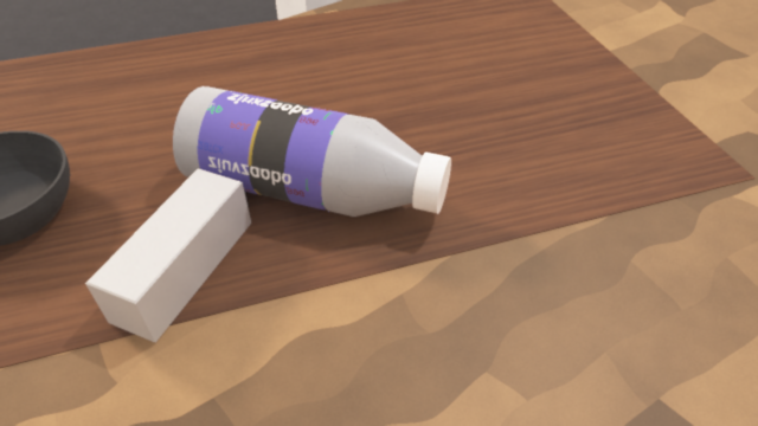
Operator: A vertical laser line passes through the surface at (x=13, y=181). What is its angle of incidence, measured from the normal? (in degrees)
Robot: 0°
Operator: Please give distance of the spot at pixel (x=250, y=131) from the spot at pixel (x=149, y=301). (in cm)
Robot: 9.9 cm
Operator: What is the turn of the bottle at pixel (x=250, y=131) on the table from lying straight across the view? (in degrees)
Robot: 18°
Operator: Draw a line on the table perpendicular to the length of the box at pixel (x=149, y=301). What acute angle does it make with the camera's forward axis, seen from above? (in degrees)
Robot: 67°
